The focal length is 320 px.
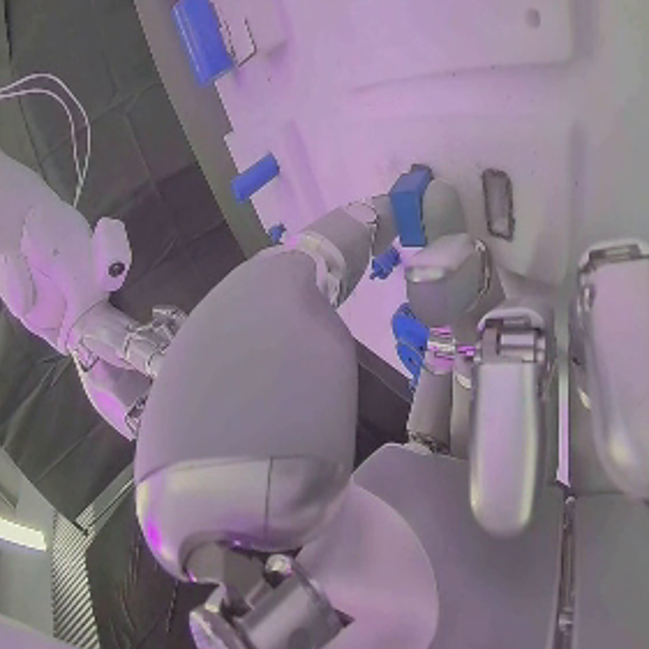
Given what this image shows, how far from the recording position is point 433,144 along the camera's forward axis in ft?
0.358

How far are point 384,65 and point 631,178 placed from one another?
3.73 inches

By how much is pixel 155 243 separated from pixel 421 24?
1.093 meters

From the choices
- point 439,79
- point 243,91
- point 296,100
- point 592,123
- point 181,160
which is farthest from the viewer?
point 181,160

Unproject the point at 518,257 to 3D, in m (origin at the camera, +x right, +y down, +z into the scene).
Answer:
(0.074, -0.020, 0.104)

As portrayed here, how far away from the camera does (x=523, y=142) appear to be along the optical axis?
7.6 cm

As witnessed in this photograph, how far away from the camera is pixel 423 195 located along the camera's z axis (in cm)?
11.4

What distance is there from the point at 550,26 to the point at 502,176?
0.045 m

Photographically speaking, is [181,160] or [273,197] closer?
[273,197]

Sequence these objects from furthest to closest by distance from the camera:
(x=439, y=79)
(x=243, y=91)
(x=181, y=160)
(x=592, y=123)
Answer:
(x=181, y=160) > (x=243, y=91) > (x=439, y=79) > (x=592, y=123)

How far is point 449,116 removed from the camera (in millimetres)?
96

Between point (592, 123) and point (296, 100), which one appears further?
point (296, 100)

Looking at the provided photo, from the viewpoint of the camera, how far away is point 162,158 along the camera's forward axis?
90.9cm

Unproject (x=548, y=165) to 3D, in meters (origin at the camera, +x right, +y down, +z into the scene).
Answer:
(0.067, -0.038, 0.073)

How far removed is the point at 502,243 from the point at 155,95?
3.533ft

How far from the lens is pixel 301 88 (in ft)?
0.551

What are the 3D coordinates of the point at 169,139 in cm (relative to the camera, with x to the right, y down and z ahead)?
(-52.2, -45.0, 90.3)

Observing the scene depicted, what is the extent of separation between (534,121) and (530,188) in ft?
0.062

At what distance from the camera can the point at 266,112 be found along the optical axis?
223 mm

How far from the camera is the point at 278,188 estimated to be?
0.260m

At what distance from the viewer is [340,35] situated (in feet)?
0.370

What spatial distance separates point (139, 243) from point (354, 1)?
1055 mm

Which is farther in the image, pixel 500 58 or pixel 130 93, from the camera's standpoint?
pixel 130 93
